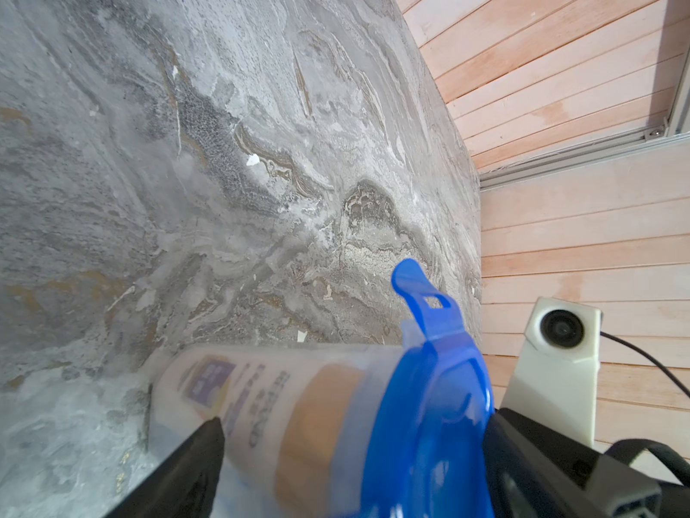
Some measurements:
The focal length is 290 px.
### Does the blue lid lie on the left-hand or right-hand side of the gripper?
right

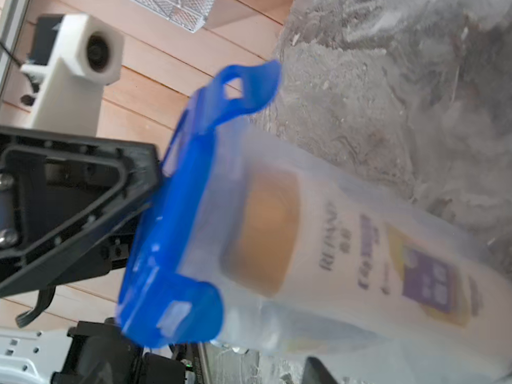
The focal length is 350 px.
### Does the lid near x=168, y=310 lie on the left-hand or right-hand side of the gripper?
left

